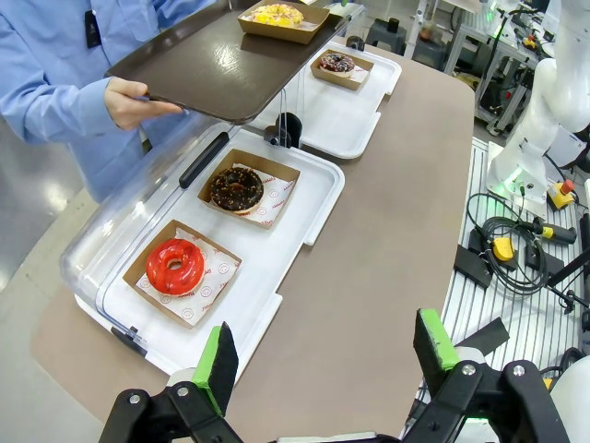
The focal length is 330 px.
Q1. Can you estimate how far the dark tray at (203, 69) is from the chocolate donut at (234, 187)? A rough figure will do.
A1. That's roughly 21cm.

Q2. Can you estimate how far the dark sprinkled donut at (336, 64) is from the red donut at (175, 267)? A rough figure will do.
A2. That's roughly 65cm.

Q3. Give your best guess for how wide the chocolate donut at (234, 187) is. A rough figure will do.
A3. The chocolate donut at (234, 187): about 9cm.

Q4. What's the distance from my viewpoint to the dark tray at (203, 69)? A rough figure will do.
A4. It's roughly 48cm from the lens.

